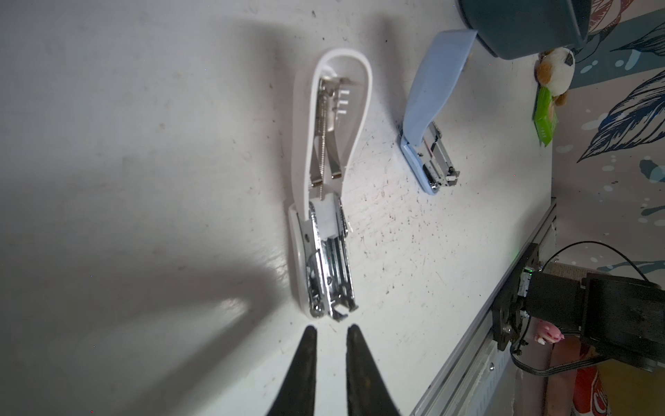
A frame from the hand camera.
Question: Relative to the gripper, where exactly is the white stapler at (325, 216): left/right, above/below, ahead/behind in centimetres? Round it. Return JSON. Positive means left and down and forward.
Answer: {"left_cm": 0, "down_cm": -4, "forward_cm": 3}

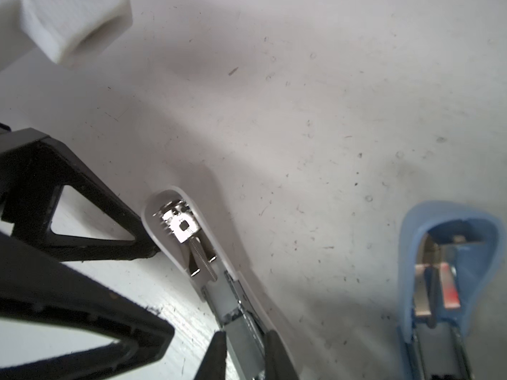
Question: Relative to the gripper, where exactly is the white stapler at (183, 226): left/right, above/below, ahead/behind in centimetres? Round it. Return JSON. Count left and down and forward as positive.
Answer: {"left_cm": 3, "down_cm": -2, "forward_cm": 5}

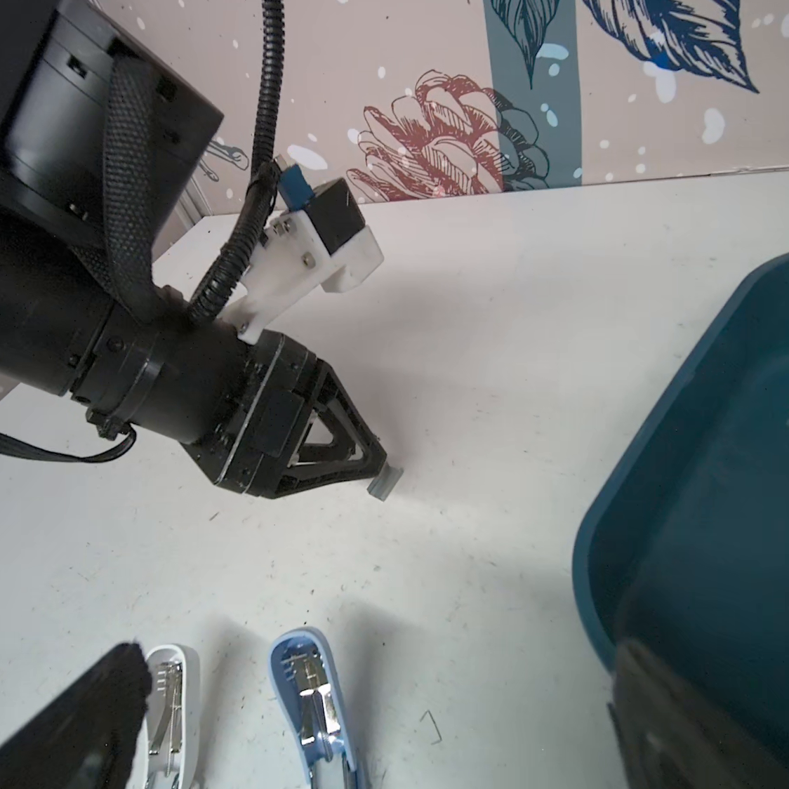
Question: Relative to the gripper, where exactly is the loose single staple at (429, 725): left/right, above/below, ahead/behind in centimetres? Round it. Return JSON. Positive means left and down and forward.
Answer: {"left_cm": -3, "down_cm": 14, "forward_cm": 7}

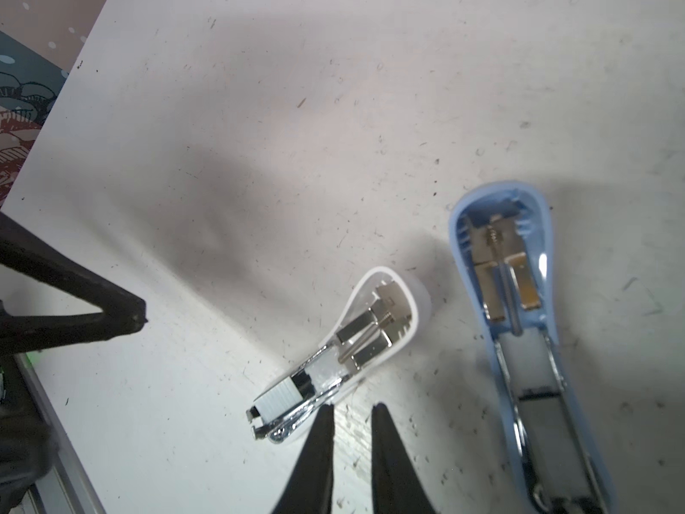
Question: Relative to the gripper, where exactly is the blue stapler at (520, 356): left/right, above/below, ahead/behind in centimetres? Round it. Return JSON. Use signs: + is left and down and forward.
Answer: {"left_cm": -6, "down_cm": -1, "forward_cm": 1}

